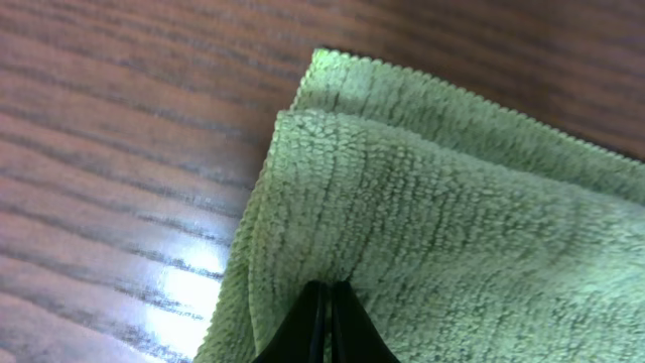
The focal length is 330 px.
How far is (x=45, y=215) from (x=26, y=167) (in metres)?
0.014

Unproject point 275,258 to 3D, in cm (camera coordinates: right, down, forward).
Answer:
(-1.3, 2.0, 8.7)

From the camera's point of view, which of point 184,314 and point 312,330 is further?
point 184,314

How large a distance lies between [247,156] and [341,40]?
43mm

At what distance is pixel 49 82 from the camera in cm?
9.1

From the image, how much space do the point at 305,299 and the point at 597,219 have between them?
8.2 cm

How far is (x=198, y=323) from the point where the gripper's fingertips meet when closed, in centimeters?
4.0

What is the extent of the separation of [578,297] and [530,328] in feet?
0.054

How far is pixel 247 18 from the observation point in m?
0.091

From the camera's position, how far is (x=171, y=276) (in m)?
0.099

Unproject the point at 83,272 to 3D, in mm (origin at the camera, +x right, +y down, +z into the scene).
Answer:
(-72, 27, 97)

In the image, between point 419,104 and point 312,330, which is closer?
point 312,330

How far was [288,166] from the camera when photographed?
0.085m

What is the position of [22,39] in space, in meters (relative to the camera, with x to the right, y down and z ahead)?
(-0.082, -0.039, 0.089)

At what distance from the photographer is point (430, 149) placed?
87 millimetres

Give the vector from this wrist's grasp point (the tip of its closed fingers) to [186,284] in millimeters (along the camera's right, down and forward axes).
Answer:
(-41, -3, 4)

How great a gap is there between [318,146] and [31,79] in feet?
0.271

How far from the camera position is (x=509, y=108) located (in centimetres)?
9.7

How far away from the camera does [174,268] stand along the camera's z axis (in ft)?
0.322

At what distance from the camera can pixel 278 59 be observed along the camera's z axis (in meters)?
0.093

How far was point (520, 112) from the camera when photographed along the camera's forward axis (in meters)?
0.098

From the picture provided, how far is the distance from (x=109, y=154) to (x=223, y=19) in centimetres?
5.1

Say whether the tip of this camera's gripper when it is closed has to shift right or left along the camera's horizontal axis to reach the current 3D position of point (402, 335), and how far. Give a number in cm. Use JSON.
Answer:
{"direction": "right", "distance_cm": 2.4}
